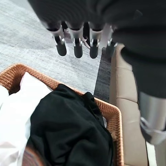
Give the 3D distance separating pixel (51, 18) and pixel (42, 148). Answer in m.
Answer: Straight line: 0.19 m.
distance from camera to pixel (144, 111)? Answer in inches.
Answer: About 3 in.
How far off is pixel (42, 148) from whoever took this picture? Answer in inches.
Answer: The depth is 7 in.
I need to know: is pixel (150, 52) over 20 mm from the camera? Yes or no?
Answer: Yes.
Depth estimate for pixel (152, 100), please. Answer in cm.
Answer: Roughly 6 cm from the viewpoint.
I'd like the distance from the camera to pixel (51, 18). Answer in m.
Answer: Maybe 0.08 m.
